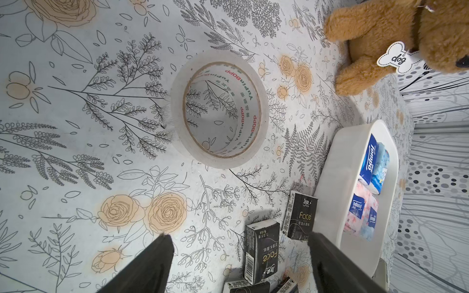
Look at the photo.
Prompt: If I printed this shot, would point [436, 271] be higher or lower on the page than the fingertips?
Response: lower

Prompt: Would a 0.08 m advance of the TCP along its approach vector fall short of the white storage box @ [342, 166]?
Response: yes

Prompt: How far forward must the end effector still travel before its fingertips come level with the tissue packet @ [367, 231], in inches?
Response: about 4.8 in

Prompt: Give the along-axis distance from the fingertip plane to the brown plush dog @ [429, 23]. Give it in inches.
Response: about 7.7 in

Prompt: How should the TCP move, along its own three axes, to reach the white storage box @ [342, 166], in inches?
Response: 6.8 in to the right / 2.4 in down / 6.6 in forward

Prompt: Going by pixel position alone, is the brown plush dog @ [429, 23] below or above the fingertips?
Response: above

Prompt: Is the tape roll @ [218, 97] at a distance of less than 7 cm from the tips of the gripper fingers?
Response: no

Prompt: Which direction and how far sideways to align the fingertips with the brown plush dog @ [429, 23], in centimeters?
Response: 24.8 cm to the right

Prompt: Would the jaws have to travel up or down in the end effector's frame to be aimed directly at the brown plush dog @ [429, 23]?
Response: up

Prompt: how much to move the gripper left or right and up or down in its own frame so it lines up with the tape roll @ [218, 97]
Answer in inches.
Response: 0.8 in to the left / 2.0 in up

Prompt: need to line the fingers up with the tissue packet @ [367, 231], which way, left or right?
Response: right

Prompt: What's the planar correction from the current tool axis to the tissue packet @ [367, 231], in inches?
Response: 8.5 in to the right / 6.0 in down

